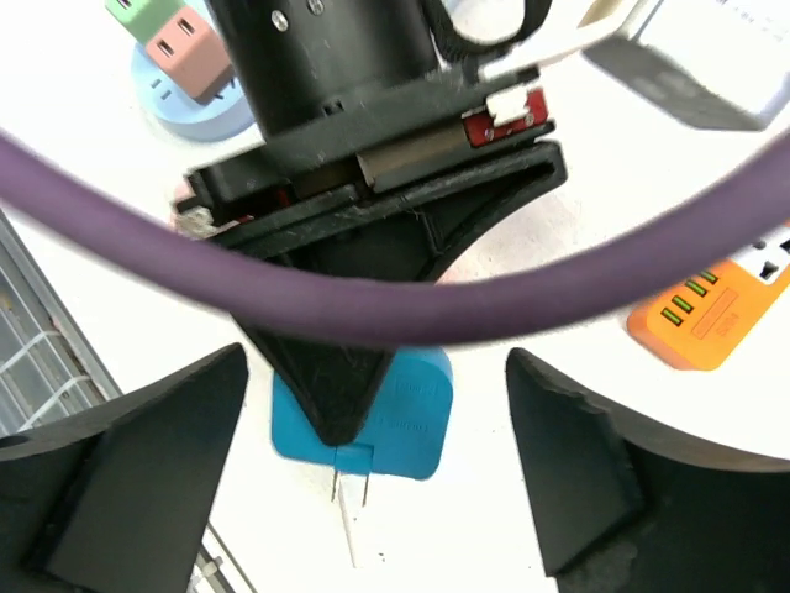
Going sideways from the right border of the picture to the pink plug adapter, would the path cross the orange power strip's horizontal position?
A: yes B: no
A
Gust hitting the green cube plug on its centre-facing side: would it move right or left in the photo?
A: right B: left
B
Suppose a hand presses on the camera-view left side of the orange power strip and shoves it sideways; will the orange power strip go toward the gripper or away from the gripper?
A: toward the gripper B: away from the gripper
B
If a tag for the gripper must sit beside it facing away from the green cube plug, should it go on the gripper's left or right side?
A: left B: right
B
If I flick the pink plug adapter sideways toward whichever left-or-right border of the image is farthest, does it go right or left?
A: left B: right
B
